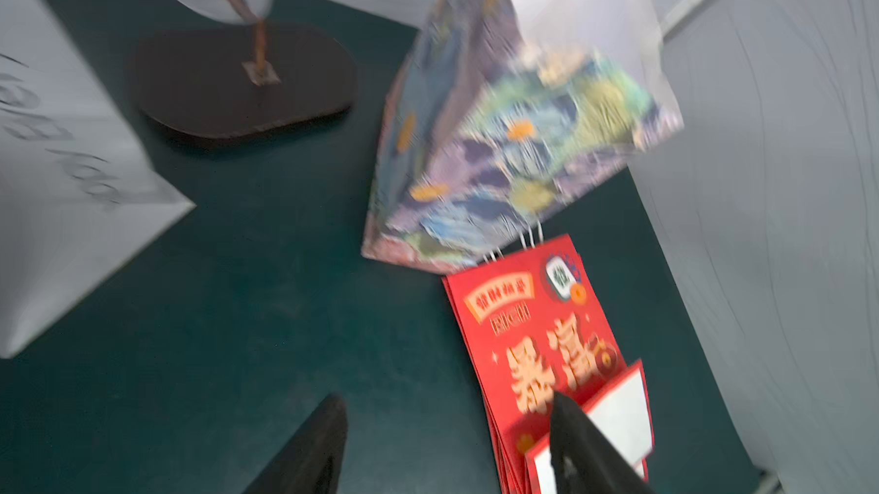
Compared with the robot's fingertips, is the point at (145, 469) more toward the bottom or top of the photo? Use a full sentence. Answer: The point at (145, 469) is nearer the bottom of the photo than the robot's fingertips.
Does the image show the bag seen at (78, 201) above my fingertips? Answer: Yes.
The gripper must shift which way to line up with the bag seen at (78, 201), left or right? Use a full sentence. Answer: Aligning the TCP with the bag seen at (78, 201) requires a shift to the left.
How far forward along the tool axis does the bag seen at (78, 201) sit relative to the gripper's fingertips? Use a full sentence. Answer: Looking down the gripper's axis, the fingertips are behind the bag seen at (78, 201) by 13.1 centimeters.
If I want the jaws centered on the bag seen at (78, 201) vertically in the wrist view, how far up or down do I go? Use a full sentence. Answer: In the wrist camera image, the vertical offset of the bag seen at (78, 201) from the gripper's pointing line is 0.7 centimeters up.
